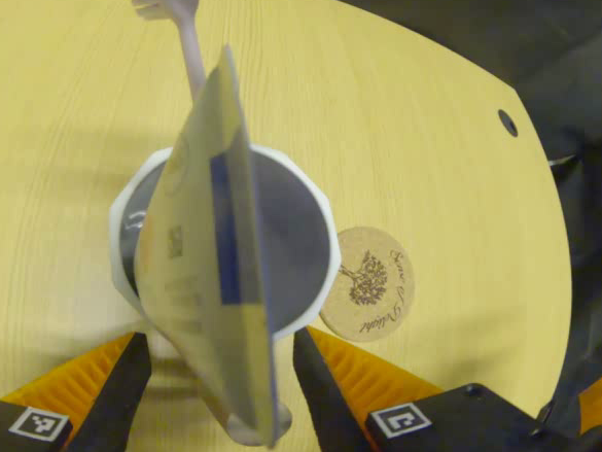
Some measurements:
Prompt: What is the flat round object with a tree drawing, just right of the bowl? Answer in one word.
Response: Coaster

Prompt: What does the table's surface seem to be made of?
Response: It seems to be pale wood or a wood-look laminate.

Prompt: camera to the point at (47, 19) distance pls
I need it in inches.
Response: Approximately 7.7 inches.

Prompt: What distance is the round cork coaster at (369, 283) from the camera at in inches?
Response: Approximately 10.3 inches.

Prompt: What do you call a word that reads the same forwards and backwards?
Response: A palindrome

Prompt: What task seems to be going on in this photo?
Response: A gripper seems to be moving a pale packet with a blue band over or near a bowl.

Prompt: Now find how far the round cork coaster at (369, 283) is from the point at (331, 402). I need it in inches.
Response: My estimate is 6.7 inches.

